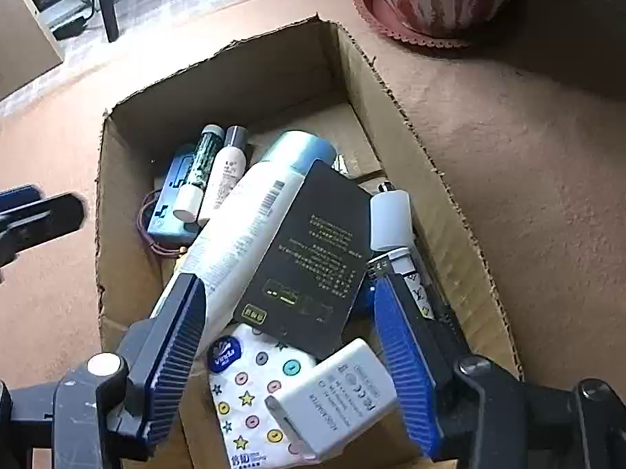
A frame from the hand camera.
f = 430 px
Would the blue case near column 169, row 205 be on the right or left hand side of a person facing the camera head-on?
Right
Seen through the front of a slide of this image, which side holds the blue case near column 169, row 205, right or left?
Left
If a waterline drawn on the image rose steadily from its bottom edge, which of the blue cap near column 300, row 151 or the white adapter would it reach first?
The white adapter
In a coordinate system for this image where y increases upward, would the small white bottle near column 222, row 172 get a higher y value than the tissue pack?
Yes
